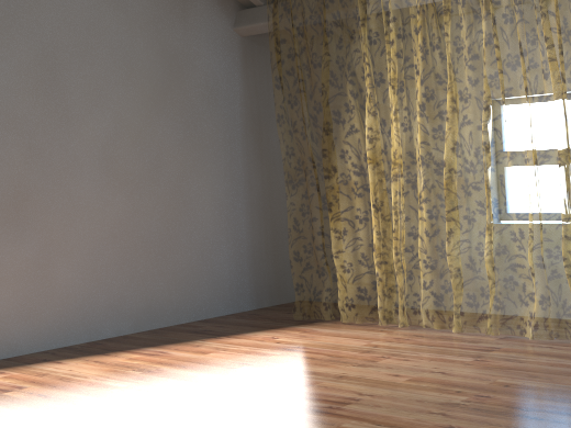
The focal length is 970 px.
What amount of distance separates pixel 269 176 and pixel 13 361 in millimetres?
3004

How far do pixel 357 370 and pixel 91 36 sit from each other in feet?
10.1

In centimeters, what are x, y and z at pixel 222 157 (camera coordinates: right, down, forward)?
(-52, -46, 799)

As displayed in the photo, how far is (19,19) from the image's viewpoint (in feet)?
21.1

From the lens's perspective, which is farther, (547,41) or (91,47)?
(547,41)

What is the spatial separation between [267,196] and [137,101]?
1.65 m

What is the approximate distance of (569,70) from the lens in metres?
14.3

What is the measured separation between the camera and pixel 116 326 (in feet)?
23.3

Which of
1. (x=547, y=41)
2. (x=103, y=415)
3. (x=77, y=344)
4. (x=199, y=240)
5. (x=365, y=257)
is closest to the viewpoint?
(x=103, y=415)

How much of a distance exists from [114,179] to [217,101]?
4.24 ft

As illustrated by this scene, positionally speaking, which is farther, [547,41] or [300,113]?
[547,41]

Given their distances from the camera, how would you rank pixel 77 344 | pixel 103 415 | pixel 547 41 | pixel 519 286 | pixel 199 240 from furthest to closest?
1. pixel 547 41
2. pixel 519 286
3. pixel 199 240
4. pixel 77 344
5. pixel 103 415

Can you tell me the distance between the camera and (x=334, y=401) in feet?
16.2

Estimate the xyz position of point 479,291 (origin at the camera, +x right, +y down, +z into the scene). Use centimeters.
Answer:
(297, 117, 1551)

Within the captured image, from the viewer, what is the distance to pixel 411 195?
1658cm

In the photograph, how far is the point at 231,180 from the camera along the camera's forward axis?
8069 mm

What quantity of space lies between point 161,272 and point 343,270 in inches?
737

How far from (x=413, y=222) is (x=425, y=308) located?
161 cm

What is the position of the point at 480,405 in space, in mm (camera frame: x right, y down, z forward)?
(907, 893, 4767)

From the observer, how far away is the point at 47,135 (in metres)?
6.63

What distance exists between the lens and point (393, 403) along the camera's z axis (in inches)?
191

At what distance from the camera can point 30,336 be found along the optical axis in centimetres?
652

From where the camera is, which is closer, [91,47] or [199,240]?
[91,47]
